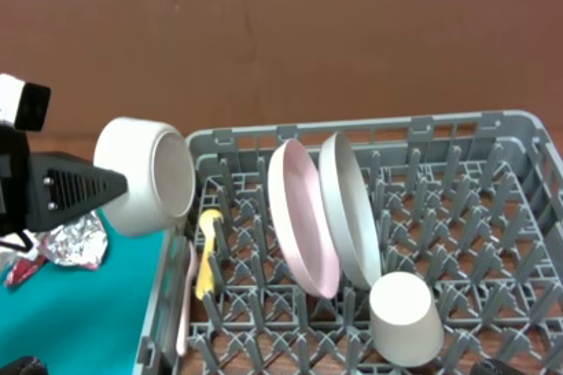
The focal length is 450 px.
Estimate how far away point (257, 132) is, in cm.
64.4
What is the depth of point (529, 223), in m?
0.582
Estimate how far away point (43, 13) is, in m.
0.670
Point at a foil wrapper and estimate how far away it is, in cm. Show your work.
Pixel: (73, 246)
Edge pixels: (49, 260), (105, 235)
Span in the image = sqrt((105 - 49)^2 + (260 - 235)^2) = 61 px
Actual span: about 8.5 cm
Depth = focal length * actual span / span in the image = 450 * 8.5 / 61 = 62.7 cm
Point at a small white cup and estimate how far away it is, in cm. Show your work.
Pixel: (143, 151)
Edge pixels: (135, 120), (156, 229)
Span in the image = sqrt((156 - 135)^2 + (229 - 120)^2) = 111 px
Actual span: about 10.3 cm
Depth = focal length * actual span / span in the image = 450 * 10.3 / 111 = 41.8 cm
